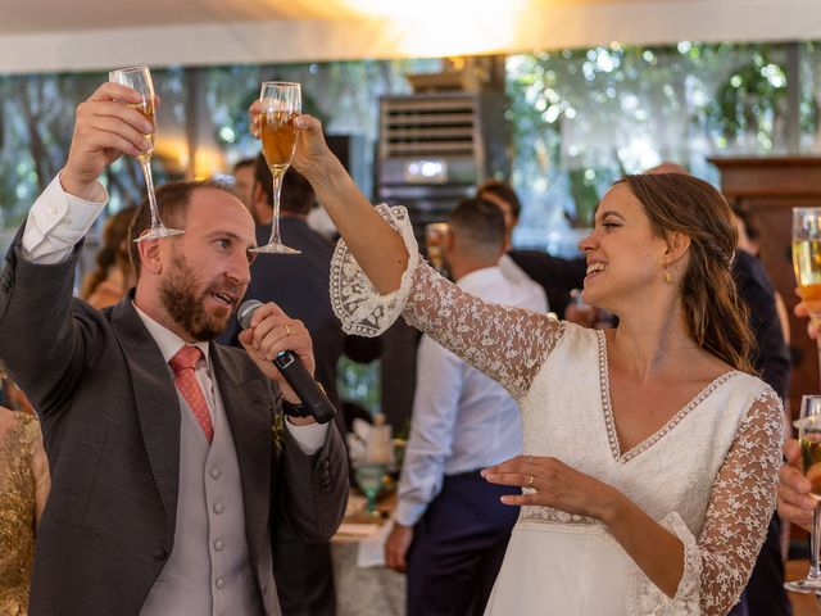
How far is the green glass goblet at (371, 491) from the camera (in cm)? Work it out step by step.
Opposite edges: (371, 462), (371, 513)
Actual size ≈ 18.8 cm
Size in the image = 513 − 462 = 51 px
Focal length ≈ 1120 px
Distance = focal length × actual size ÷ size in the image = 1120 × 18.8 ÷ 51 = 412.9 cm
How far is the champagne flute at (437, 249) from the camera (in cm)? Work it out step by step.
Opposite edges: (444, 222), (444, 275)
Actual size ≈ 22.2 cm
Size in the image = 275 − 222 = 53 px
Distance = focal length × actual size ÷ size in the image = 1120 × 22.2 ÷ 53 = 469.1 cm
